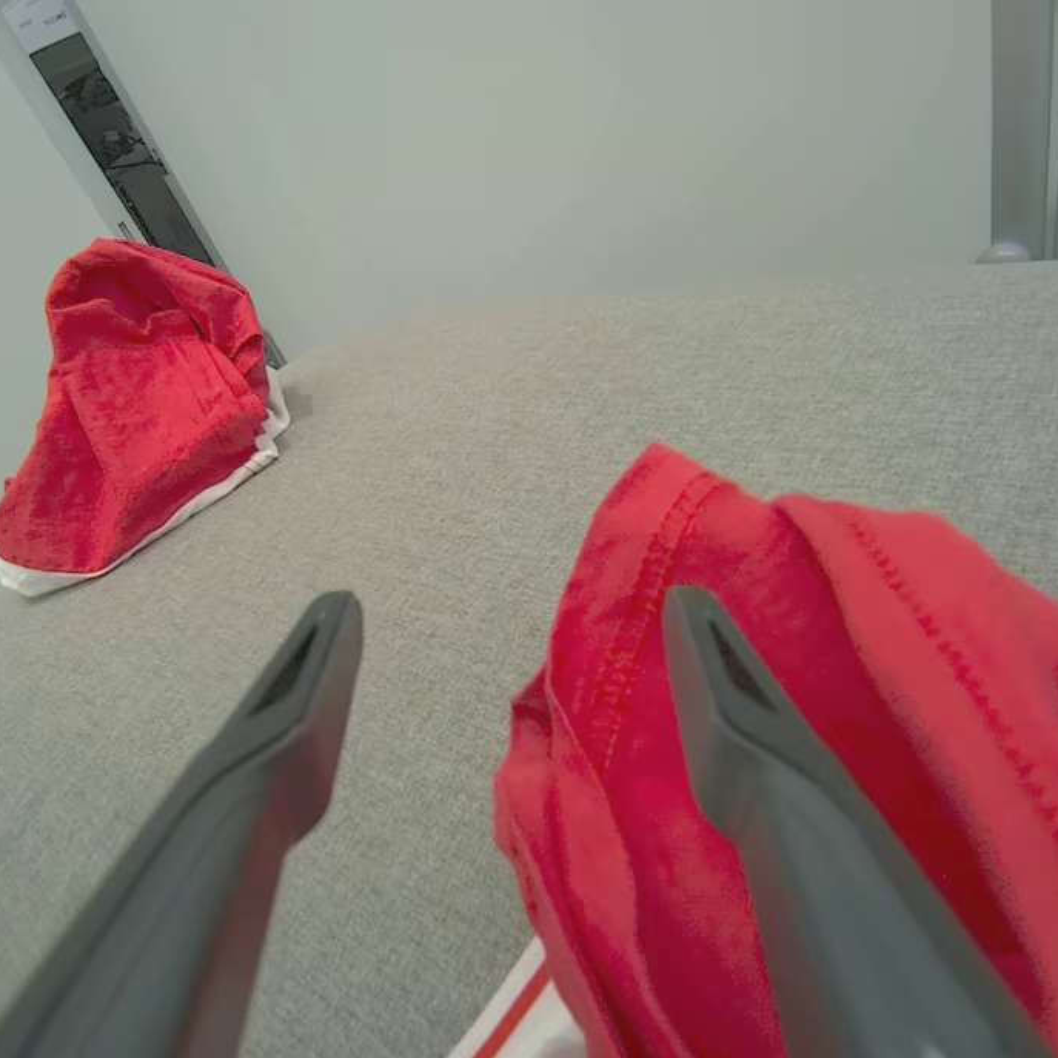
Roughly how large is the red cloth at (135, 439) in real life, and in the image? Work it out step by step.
True size: about 17.8 cm
Opposite edges: (103, 568), (182, 258)
Size in pixels = sqrt((182 - 103)^2 + (568 - 258)^2) = 320 px
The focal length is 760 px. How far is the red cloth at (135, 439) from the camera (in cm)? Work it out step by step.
Depth = focal length * true size / size in pixels = 760 * 17.8 / 320 = 42.3 cm
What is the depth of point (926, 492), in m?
0.225
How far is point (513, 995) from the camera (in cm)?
16.4
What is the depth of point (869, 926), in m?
0.062
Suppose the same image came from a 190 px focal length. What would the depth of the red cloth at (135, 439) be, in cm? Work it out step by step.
Depth = focal length * true size / size in pixels = 190 * 17.8 / 320 = 10.6 cm
